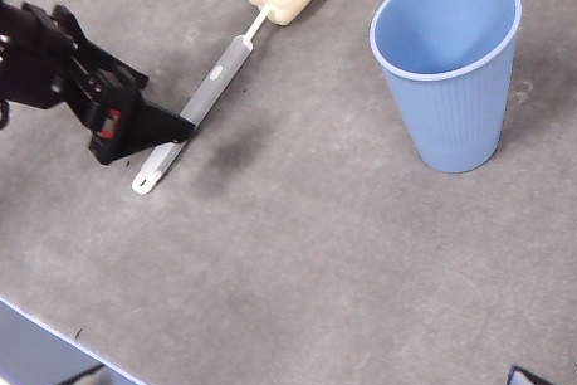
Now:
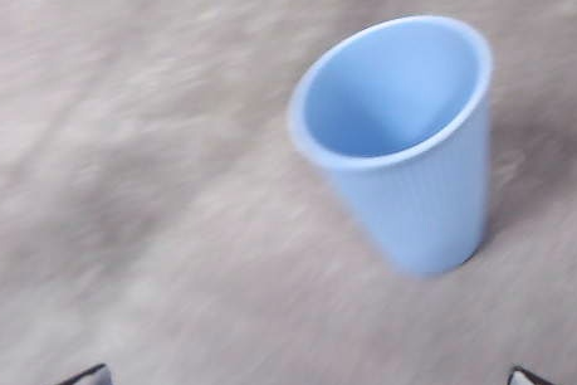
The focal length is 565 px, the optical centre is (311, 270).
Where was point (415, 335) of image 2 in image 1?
[439, 217]
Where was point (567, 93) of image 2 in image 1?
[573, 36]
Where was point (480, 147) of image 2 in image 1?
[508, 73]
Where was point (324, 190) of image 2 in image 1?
[369, 103]
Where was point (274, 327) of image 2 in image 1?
[328, 209]
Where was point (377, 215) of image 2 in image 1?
[426, 120]
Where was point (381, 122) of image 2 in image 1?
[430, 49]
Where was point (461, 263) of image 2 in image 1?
[479, 166]
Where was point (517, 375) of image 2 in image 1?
on the gripper
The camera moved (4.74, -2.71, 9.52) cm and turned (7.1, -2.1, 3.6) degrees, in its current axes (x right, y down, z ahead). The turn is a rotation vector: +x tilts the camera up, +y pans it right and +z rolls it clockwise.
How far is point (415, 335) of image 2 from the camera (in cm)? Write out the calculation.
In image 1: (439, 217)
Lens distortion: small
With the camera's turn undone = (439, 217) rotated by (-7.1, 2.1, -3.6) degrees = (459, 278)
Disparity in y = 278 - 335 = -57 px
Pixels from centre = 278 - 270 = 8 px
Depth = (focal length * move down - pixels from centre * move ahead) / disparity = (565 * (-2.71) - 8 * 9.52) / (-57) = (-1531.15 - 76.16) / (-57) = -1607.31 / (-57) = 28.2 cm
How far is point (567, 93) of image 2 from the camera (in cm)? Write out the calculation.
In image 1: (573, 36)
Lens distortion: small
With the camera's turn undone = (573, 36) rotated by (-7.1, 2.1, -3.6) degrees = (574, 95)
Disparity in x = 574 - 567 = 7 px, too small to triangulate
Depth ~ 33.3 cm
